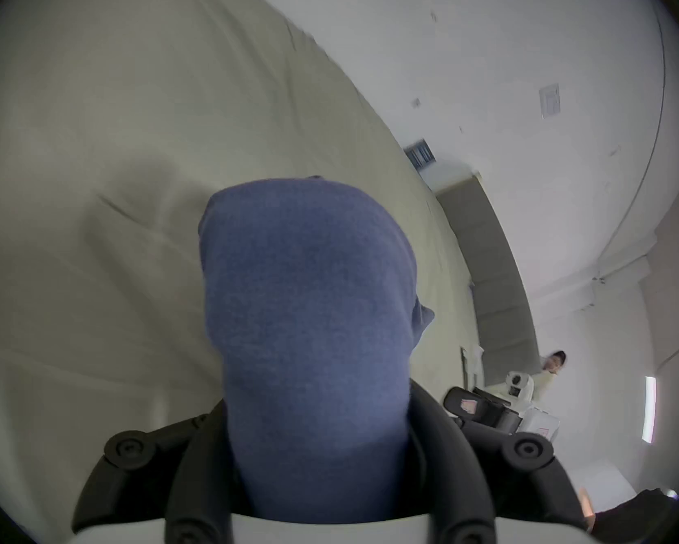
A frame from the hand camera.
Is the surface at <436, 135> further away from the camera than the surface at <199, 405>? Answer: Yes.
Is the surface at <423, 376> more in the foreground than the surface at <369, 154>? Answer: Yes.
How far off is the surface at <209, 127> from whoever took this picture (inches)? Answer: 5.6 inches.
